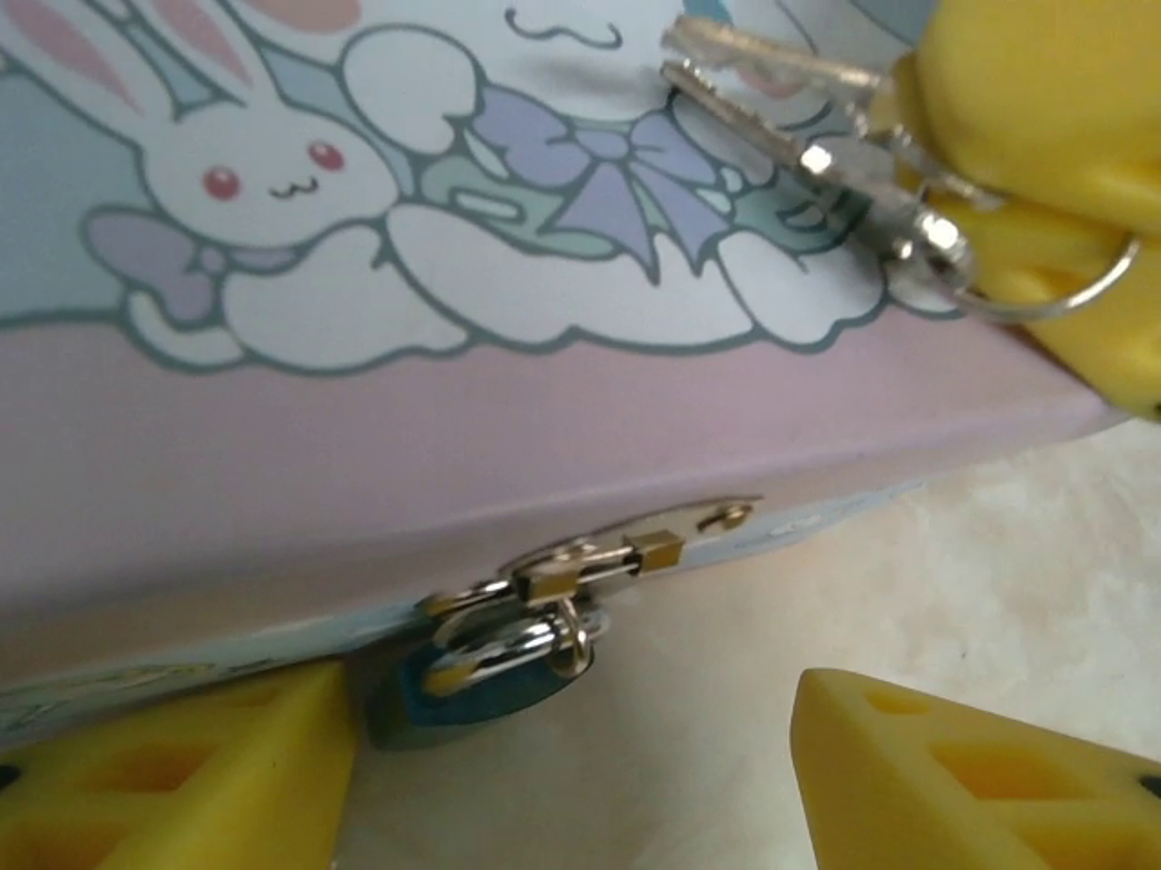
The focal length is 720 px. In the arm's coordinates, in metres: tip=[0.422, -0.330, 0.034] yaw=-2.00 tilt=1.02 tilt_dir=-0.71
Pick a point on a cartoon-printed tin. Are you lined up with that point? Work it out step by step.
Cartoon-printed tin: pixel (545, 426)
Spot straight below the gripper: (526, 717)
Error right in the image ≈ -0.025 m (measured in the arm's xy plane; from this camera angle, the point appears right of the landing spot)
Error up in the image ≈ 0.009 m
Image right, in the arm's axes = (cos(yaw), sin(yaw)) = (cos(-2.00), sin(-2.00)) = (-0.416, -0.909)
Image up, in the arm's axes = (-sin(yaw), cos(yaw)) = (0.909, -0.416)
Move = error right * image right + error up * image up = -0.025 * (-0.416, -0.909) + 0.009 * (0.909, -0.416) = (0.019, 0.019) m
Goal = tip + move = (0.422, -0.330) + (0.019, 0.019) = (0.441, -0.311) m
Distance to move = sqrt(0.019^2 + 0.019^2) = 0.027 m
Lined up (within 0.02 m)? 0.027 >= 0.02, so no
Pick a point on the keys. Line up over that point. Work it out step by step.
Keys: pixel (764, 133)
Spot straight below the gripper: (526, 717)
Error right in the image ≈ -0.009 m (measured in the arm's xy plane; from this camera angle, the point appears right of the landing spot)
Error up in the image ≈ 0.039 m
Image right, in the arm's axes = (cos(yaw), sin(yaw)) = (cos(-2.00), sin(-2.00)) = (-0.416, -0.909)
Image up, in the arm's axes = (-sin(yaw), cos(yaw)) = (0.909, -0.416)
Move = error right * image right + error up * image up = -0.009 * (-0.416, -0.909) + 0.039 * (0.909, -0.416) = (0.039, -0.008) m
Goal = tip + move = (0.422, -0.330) + (0.039, -0.008) = (0.461, -0.338) m
Distance to move = sqrt(0.039^2 + (-0.008)^2) = 0.040 m
Already lined up (within 0.02 m)? 0.040 >= 0.02, so no
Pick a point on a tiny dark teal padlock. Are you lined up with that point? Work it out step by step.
Tiny dark teal padlock: pixel (476, 693)
Spot straight below the gripper: (526, 717)
Error right in the image ≈ -0.015 m
Error up in the image ≈ -0.001 m
Image right, in the arm's axes = (cos(yaw), sin(yaw)) = (cos(-2.00), sin(-2.00)) = (-0.416, -0.909)
Image up, in the arm's axes = (-sin(yaw), cos(yaw)) = (0.909, -0.416)
Move = error right * image right + error up * image up = -0.015 * (-0.416, -0.909) + (-0.001) * (0.909, -0.416) = (0.005, 0.014) m
Goal = tip + move = (0.422, -0.330) + (0.005, 0.014) = (0.427, -0.316) m
Distance to move = sqrt(0.005^2 + 0.014^2) = 0.015 m
Lined up (within 0.02 m)? 0.015 < 0.02, so yes
